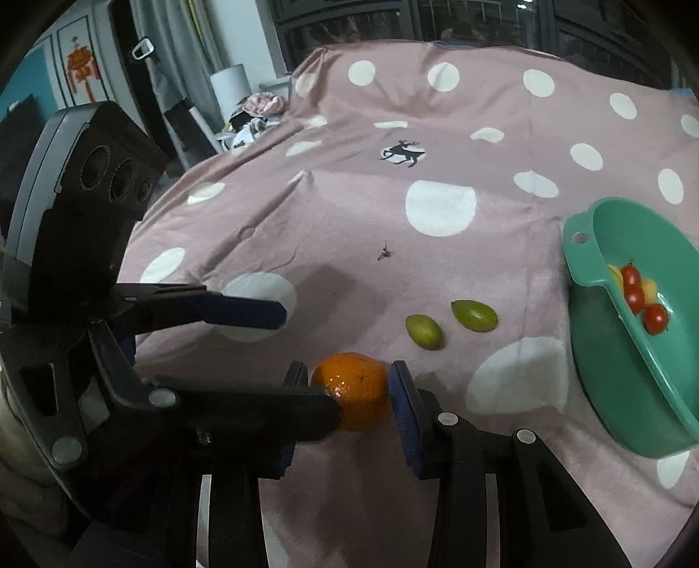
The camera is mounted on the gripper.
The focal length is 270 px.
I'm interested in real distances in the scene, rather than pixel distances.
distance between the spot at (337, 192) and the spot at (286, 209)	5.9 cm
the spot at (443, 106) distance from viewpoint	42.5 cm
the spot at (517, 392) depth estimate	11.8 cm
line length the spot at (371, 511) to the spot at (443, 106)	62.2 cm
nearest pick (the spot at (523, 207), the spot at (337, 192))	the spot at (523, 207)
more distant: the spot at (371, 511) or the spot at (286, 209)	the spot at (286, 209)
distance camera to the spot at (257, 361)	17.6 cm
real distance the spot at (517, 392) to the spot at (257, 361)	16.4 cm
